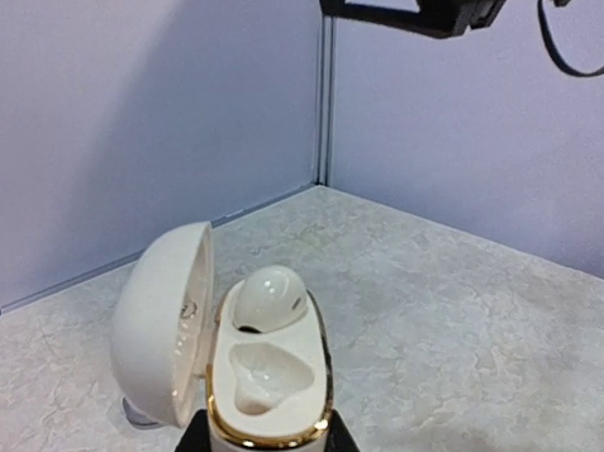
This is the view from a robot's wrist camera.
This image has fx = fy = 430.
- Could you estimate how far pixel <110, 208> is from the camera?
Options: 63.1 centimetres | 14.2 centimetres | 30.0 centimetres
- 63.1 centimetres
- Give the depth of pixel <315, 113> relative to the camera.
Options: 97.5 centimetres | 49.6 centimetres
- 97.5 centimetres
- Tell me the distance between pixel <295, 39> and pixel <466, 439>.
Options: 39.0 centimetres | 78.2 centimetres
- 78.2 centimetres
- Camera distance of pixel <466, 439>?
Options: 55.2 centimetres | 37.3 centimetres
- 37.3 centimetres
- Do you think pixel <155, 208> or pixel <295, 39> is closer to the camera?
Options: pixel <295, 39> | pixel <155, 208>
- pixel <155, 208>
